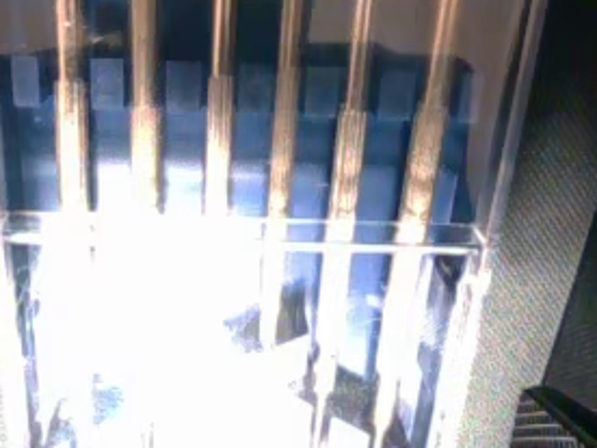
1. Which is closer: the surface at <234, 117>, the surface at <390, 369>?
the surface at <234, 117>
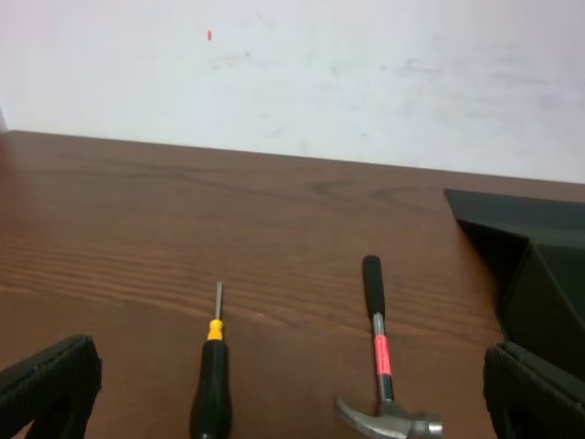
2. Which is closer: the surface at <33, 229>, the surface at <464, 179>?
the surface at <33, 229>
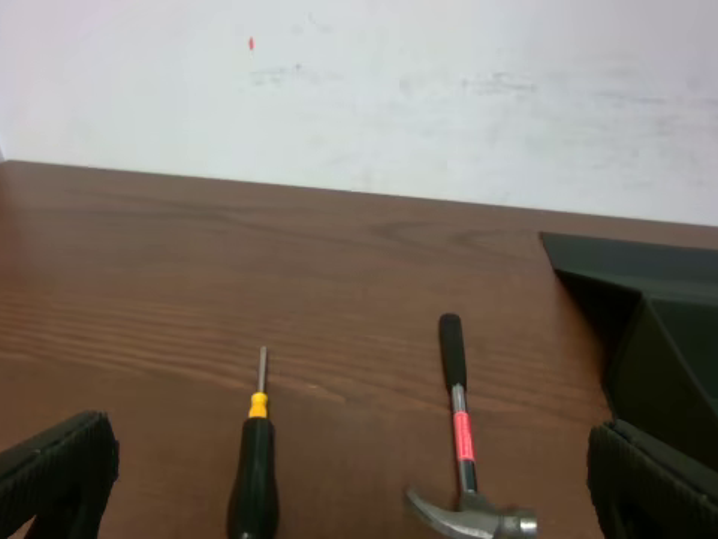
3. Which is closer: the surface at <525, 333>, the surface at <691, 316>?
the surface at <691, 316>
